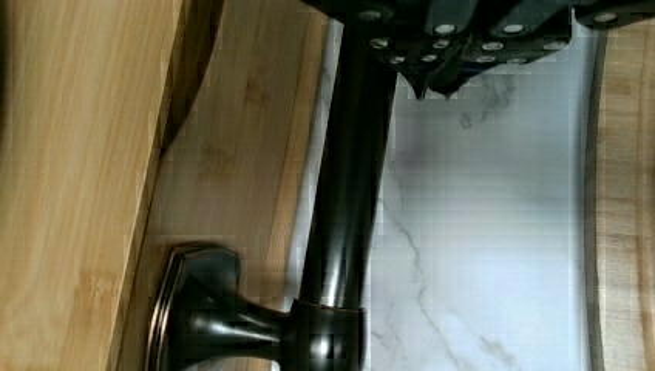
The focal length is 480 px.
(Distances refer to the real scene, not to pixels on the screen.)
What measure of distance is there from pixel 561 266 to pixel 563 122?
60 millimetres

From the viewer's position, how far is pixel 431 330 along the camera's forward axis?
202 mm

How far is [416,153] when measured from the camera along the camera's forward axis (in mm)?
216

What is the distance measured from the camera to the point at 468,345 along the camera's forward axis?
0.197 m

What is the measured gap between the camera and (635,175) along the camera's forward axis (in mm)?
191

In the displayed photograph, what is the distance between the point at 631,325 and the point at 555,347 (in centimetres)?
2.9

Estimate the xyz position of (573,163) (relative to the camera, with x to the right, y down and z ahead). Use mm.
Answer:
(99, -7, 198)

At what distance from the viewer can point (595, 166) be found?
19.6 cm

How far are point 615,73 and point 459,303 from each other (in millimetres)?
116

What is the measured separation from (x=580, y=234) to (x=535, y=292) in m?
0.030

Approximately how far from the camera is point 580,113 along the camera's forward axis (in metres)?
0.200

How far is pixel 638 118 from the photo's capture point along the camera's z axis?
194 mm

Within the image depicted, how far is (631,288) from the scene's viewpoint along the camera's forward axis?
0.185 meters

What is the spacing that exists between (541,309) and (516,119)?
0.080 meters

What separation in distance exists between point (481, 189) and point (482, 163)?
0.038 feet

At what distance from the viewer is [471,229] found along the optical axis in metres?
0.204

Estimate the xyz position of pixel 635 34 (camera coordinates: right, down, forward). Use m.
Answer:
(0.125, -0.061, 0.199)

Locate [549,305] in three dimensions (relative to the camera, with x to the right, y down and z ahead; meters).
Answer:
(0.086, 0.050, 0.192)
